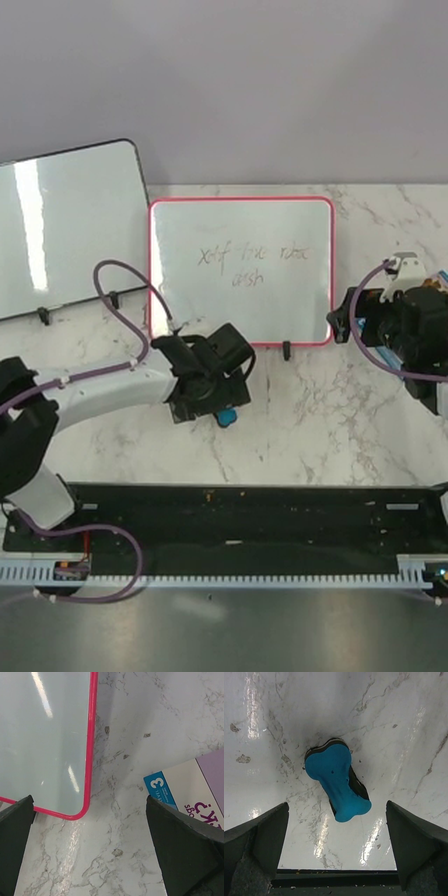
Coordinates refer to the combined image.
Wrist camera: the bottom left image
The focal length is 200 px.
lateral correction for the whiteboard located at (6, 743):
left
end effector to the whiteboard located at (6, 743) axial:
10 centimeters
